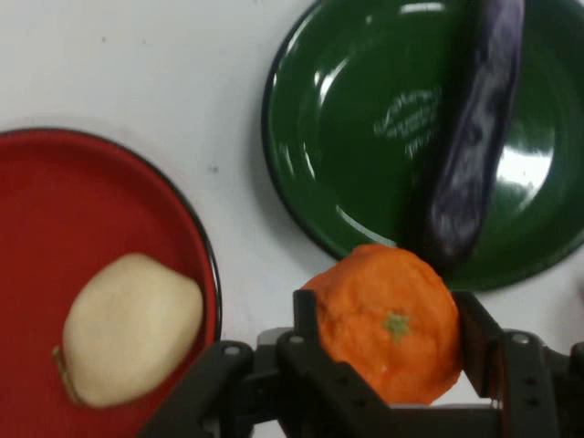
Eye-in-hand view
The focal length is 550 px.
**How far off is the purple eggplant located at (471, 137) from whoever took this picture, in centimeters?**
32.2 cm

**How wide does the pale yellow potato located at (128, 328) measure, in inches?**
2.7 in

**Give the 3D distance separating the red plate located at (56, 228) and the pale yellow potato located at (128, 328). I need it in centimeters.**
11.6 cm

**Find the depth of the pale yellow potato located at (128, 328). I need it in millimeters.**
294 mm

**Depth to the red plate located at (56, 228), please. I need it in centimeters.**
37.1 cm

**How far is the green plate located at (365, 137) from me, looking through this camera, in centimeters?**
36.4 cm

